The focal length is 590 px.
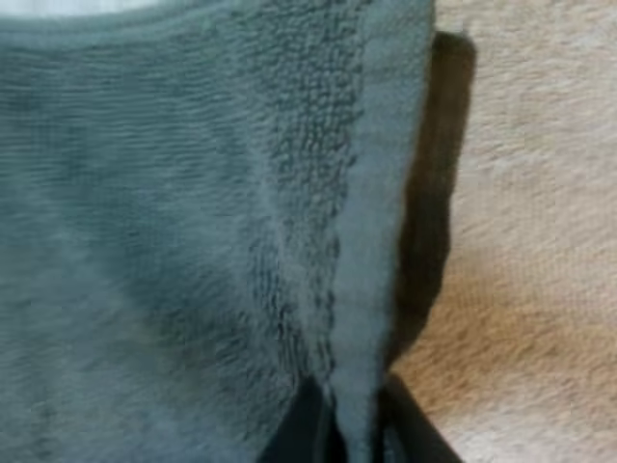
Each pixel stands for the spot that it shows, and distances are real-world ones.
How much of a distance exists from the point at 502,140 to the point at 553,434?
0.316ft

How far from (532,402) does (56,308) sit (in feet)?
0.481

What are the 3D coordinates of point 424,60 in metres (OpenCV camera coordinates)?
(0.026, -0.043, 0.142)

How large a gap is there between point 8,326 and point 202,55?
0.089 m

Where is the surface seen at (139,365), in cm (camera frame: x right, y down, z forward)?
(-4.7, 3.3, 15.9)

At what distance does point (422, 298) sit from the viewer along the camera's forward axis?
0.154 m

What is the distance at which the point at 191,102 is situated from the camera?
0.148m

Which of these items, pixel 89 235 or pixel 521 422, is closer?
pixel 89 235

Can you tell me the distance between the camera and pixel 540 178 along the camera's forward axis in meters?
0.177

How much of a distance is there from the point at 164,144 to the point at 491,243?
0.099 meters

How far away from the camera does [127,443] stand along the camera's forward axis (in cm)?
16.2

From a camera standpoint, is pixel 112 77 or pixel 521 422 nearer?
pixel 112 77

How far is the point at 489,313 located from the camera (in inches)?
7.27

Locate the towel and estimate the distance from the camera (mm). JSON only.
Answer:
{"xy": [174, 242], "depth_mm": 154}

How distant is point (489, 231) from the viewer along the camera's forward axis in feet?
0.582

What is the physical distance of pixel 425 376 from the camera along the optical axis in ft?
0.522

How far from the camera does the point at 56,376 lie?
16.1 centimetres
